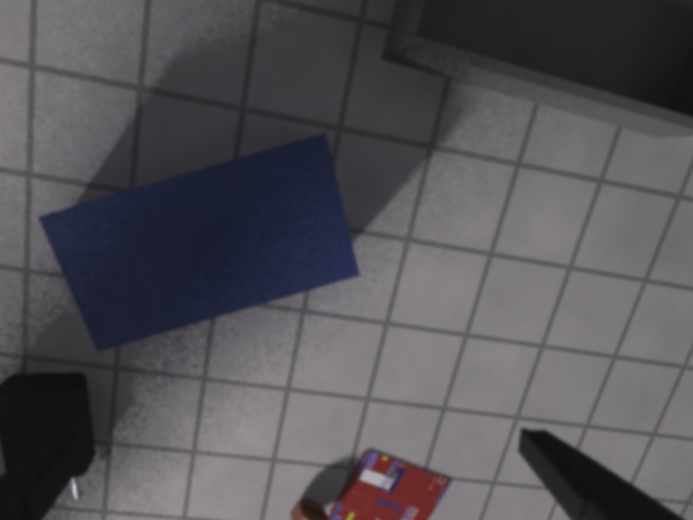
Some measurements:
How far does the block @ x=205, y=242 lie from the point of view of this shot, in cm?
16.9cm
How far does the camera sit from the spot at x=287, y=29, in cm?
19.5cm
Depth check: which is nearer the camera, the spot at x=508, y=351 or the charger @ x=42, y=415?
the charger @ x=42, y=415
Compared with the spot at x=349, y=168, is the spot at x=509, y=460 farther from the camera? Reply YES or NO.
YES
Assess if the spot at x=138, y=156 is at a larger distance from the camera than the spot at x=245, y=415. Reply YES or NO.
NO
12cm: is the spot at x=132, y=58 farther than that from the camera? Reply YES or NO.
YES
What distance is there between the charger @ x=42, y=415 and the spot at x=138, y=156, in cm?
11.7cm
